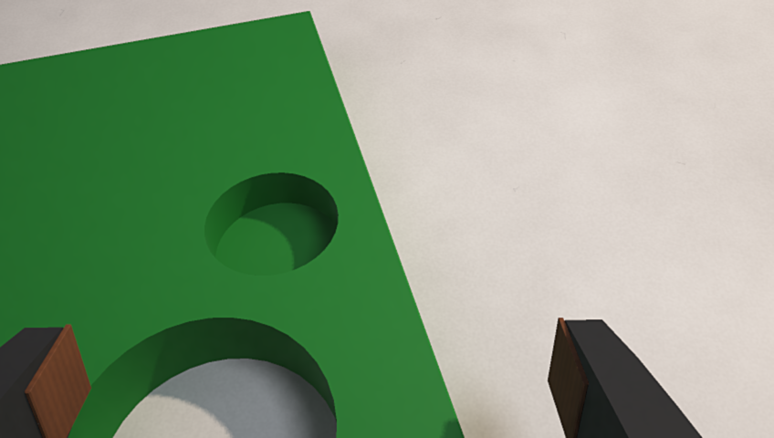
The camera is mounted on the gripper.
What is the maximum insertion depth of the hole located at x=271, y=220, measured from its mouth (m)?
0.011

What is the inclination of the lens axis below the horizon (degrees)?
50

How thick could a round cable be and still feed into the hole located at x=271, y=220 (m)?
0.030

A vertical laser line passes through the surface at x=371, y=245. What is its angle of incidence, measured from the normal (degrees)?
0

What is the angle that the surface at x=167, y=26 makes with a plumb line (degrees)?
90

